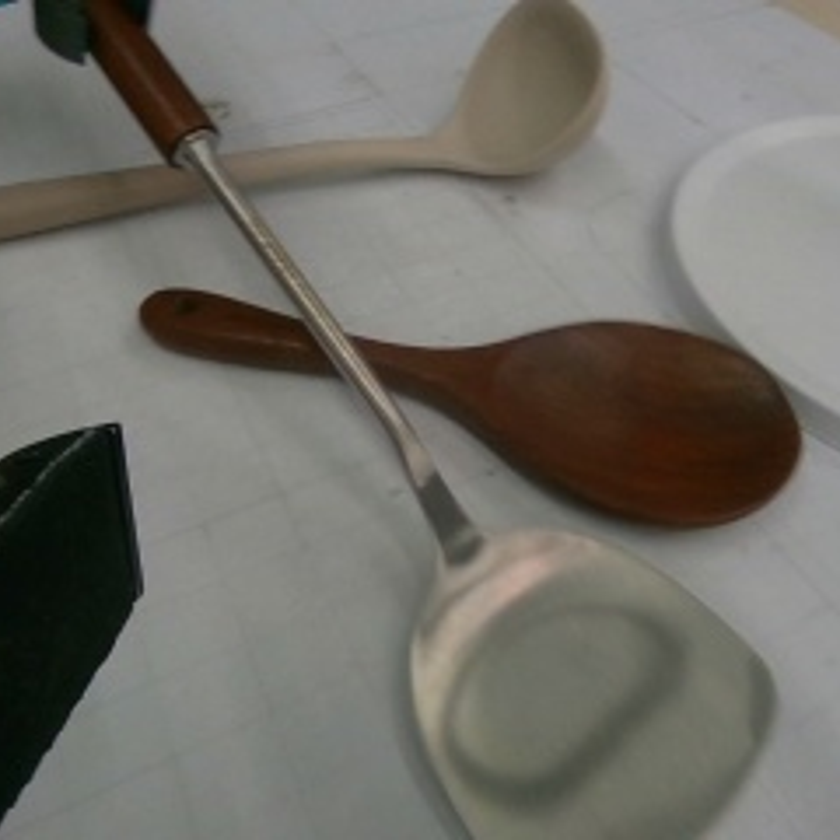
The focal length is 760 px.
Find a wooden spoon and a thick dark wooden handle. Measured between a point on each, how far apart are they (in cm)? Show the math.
Wooden spoon: pixel (638, 414), depth: about 23.1 cm
Thick dark wooden handle: pixel (162, 103), depth: about 20.0 cm
Gap across the image: about 15.7 cm
Depth gap = 23.1 - 20.0 = 3.1 cm
Total distance = sqrt(gap across the image^2 + depth gap^2) = sqrt(15.7^2 + 3.1^2) = 16.0 cm
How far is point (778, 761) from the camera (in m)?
0.176
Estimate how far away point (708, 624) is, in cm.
19.7
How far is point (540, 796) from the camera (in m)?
0.171
